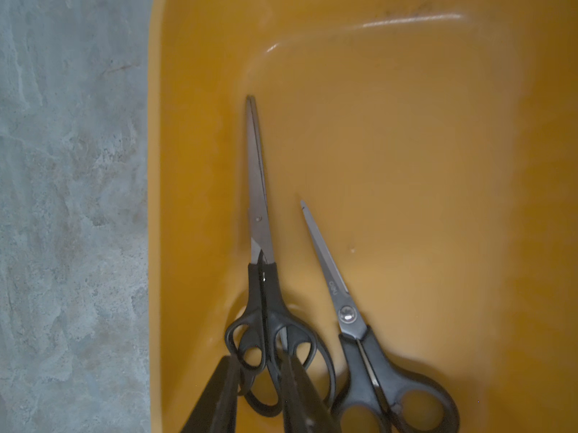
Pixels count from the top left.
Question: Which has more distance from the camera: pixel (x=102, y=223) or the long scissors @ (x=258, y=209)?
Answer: pixel (x=102, y=223)

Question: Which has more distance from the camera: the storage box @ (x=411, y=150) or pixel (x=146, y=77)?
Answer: pixel (x=146, y=77)

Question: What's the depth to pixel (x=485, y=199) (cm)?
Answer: roughly 12.7 centimeters

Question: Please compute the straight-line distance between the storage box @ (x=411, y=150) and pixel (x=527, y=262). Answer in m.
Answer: roughly 0.070 meters

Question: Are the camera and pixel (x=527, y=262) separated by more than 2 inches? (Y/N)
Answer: Y

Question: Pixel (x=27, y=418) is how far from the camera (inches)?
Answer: roughly 7.1 inches

